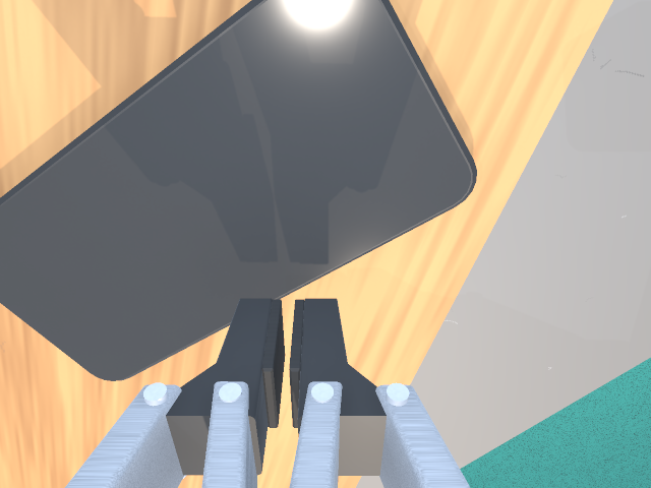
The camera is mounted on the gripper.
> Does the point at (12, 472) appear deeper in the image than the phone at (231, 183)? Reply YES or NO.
YES
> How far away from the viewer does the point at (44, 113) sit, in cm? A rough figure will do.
13 centimeters
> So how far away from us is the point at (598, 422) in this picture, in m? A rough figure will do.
1.29 meters
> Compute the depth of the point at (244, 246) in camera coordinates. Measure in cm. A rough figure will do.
14 centimeters
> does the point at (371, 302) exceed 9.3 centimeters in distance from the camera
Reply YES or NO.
YES
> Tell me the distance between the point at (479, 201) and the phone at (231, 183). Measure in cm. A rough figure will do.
7 centimeters
